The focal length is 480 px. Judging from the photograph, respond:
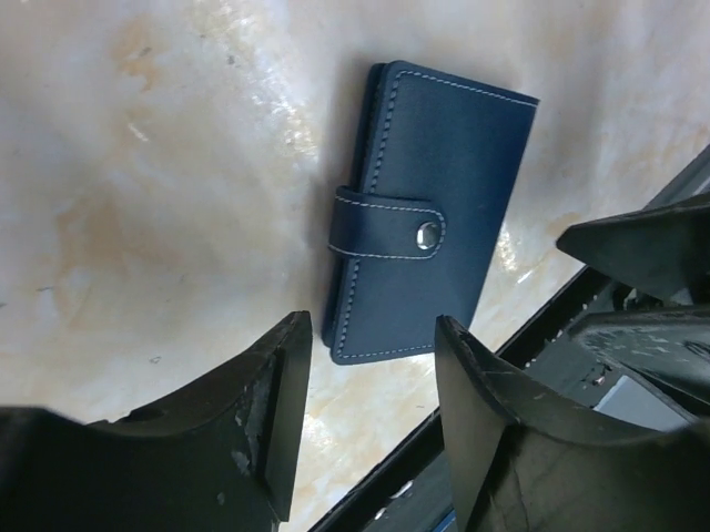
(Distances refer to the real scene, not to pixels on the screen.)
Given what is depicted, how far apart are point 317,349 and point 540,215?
5.16 inches

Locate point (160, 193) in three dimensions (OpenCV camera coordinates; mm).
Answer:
(-54, -20, 134)

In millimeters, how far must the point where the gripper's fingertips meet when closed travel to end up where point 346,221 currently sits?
35

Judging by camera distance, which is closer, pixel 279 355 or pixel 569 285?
pixel 279 355

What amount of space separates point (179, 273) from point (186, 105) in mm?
49

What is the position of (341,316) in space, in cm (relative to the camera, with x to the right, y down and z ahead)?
(-0.5, 1.7, 16.7)

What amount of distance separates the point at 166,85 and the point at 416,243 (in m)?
0.090

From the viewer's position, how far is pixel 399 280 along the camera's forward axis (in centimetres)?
17.2

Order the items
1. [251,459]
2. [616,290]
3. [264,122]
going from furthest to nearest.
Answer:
1. [616,290]
2. [264,122]
3. [251,459]

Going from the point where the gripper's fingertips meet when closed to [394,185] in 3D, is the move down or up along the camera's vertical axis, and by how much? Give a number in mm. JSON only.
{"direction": "up", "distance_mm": 46}

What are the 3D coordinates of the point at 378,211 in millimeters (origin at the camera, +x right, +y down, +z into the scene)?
(8, -18, 154)

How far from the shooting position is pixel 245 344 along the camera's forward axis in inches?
6.68

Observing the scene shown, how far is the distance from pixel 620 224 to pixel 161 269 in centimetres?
17.6

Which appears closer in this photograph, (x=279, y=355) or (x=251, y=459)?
(x=251, y=459)

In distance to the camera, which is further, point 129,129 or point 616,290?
point 616,290

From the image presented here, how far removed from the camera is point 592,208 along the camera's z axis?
26.2cm

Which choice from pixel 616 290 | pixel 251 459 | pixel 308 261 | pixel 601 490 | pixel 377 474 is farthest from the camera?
pixel 616 290

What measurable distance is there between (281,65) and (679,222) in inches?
6.49

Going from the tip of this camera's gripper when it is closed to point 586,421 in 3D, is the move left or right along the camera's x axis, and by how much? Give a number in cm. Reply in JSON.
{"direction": "right", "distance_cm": 2.9}

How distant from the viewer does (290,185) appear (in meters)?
0.154

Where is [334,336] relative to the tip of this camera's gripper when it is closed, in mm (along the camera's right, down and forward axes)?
(-12, 6, 21)

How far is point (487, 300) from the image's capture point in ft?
0.789

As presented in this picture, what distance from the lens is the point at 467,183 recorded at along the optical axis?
0.173 m

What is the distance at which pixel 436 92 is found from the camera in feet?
0.494

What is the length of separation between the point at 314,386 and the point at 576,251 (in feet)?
0.417

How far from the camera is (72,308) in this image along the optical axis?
5.24 inches

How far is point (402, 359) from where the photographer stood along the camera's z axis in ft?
0.726
